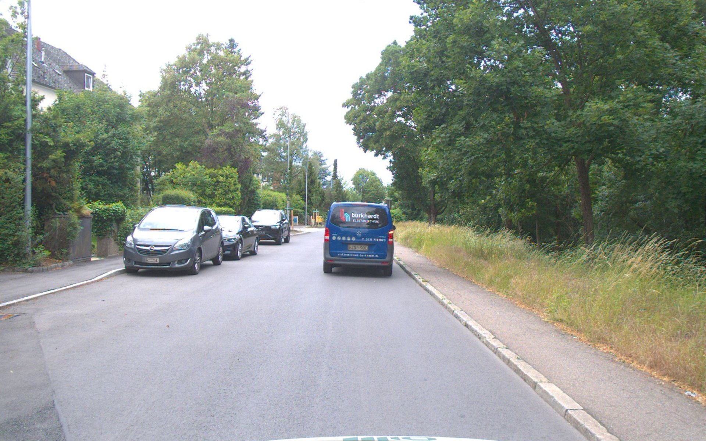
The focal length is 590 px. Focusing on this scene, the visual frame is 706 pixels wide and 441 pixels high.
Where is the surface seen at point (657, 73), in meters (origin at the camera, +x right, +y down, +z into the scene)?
(8.22, -3.77, 16.33)

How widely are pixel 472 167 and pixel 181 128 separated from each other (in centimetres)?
3345

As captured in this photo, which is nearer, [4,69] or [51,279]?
[51,279]

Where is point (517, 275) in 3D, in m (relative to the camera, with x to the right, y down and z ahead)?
(3.17, 1.12, 11.87)

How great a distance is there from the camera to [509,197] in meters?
20.7

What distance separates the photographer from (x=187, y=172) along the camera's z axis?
4255 centimetres

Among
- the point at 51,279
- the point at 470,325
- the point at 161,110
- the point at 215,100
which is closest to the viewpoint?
the point at 470,325

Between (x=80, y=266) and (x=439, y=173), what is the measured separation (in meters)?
10.5

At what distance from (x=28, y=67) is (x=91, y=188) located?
979 cm

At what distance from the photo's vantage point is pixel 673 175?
15465 millimetres

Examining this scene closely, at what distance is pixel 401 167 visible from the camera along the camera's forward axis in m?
56.2

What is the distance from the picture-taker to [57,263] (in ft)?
46.2

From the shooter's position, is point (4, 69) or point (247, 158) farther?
point (247, 158)

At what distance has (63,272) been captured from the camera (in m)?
13.4

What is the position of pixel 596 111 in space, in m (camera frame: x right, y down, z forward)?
(5.65, -2.38, 14.14)

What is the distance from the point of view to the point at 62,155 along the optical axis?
14.0 meters

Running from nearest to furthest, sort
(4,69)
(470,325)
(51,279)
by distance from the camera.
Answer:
(470,325)
(51,279)
(4,69)

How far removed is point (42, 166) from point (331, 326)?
9561 millimetres

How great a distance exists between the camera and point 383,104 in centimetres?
5213

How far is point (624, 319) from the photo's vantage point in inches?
288

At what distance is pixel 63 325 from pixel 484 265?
9.84 m

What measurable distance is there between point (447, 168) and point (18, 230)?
38.8 ft

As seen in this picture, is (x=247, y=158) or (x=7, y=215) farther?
(x=247, y=158)
